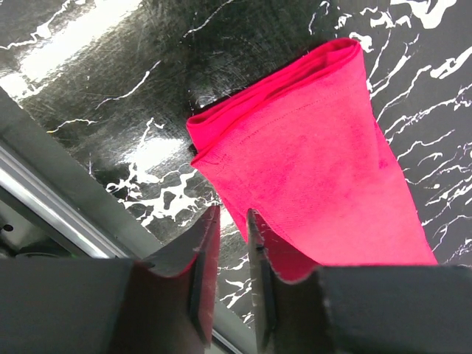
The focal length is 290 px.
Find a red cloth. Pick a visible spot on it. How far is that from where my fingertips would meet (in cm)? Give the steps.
Where the fingertips would meet: at (233, 217), depth ≈ 14.9 cm
Red cloth: at (293, 149), depth ≈ 22.4 cm
Ahead = object depth − fingertip depth = 22.4 − 14.9 = 7.5 cm
Right of the fingertips ≈ 4.6 cm
Down from the fingertips ≈ -4.3 cm
Distance = √(ahead² + right² + down²) = √(7.5² + 4.6² + (-4.3)²) = 9.8 cm
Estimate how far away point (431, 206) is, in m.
0.314
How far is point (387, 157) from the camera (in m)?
0.255
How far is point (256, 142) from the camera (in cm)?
21.4
